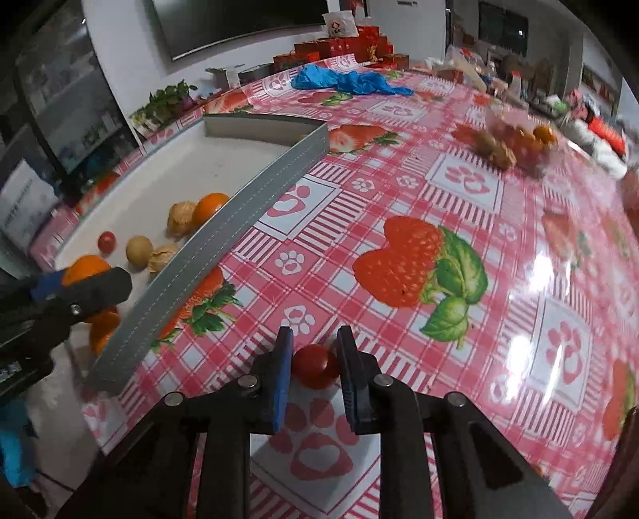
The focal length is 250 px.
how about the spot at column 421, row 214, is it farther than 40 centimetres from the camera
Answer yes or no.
no
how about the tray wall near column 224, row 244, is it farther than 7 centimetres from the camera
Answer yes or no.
yes
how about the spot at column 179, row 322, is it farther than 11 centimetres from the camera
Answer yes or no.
yes
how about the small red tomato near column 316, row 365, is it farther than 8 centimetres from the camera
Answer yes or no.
yes
